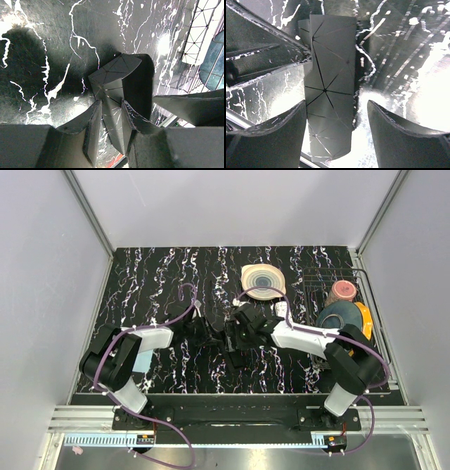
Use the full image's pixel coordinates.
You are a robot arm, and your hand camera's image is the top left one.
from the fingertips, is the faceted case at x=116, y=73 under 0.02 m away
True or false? False.
